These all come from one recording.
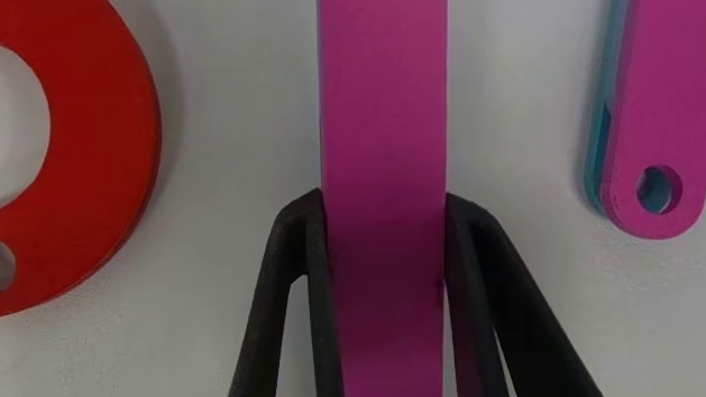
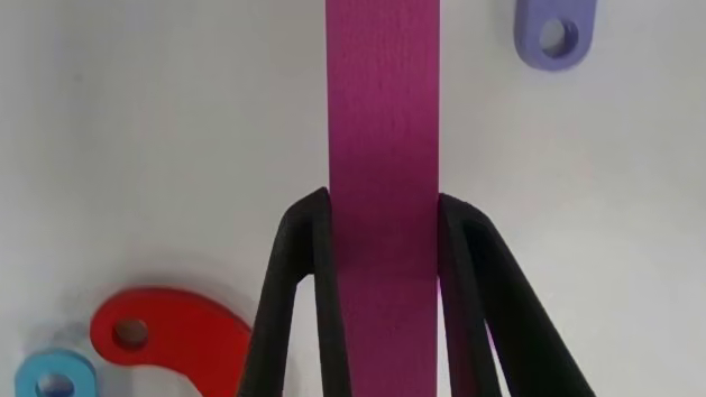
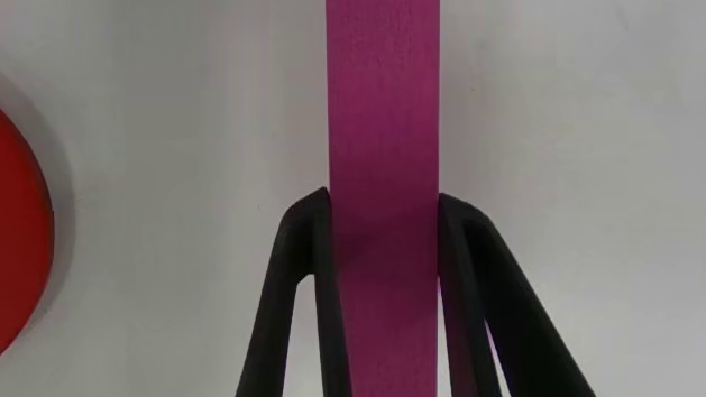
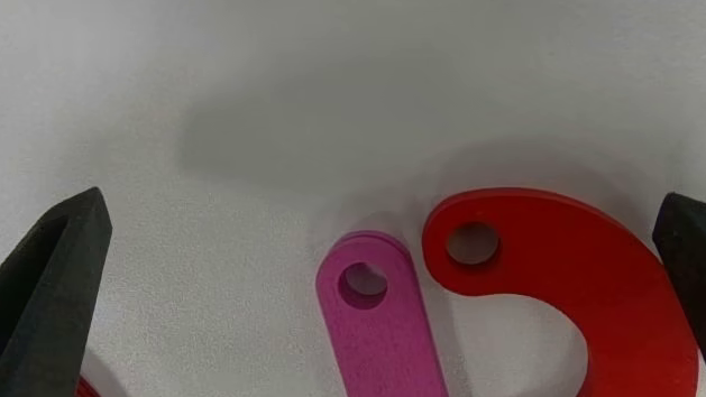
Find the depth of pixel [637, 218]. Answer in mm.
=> 131
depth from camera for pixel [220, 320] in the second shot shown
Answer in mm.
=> 187
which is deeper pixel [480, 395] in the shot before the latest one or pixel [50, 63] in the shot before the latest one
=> pixel [50, 63] in the shot before the latest one
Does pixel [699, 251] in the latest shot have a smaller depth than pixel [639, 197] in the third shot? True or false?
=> true
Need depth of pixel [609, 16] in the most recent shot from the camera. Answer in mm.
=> 125
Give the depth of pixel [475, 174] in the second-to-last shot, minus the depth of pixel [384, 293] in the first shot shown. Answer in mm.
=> 46
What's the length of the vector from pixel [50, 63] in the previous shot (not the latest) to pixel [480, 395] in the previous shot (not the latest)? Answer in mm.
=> 109
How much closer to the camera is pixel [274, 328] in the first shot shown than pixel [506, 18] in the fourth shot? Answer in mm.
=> 28
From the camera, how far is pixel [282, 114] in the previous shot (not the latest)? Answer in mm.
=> 155
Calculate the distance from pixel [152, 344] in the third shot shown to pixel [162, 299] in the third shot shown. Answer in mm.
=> 11
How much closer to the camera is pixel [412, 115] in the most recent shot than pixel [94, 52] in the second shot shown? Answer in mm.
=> 46
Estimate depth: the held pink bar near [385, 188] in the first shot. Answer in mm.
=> 117
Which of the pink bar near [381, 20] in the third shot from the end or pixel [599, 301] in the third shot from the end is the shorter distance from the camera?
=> pink bar near [381, 20] in the third shot from the end
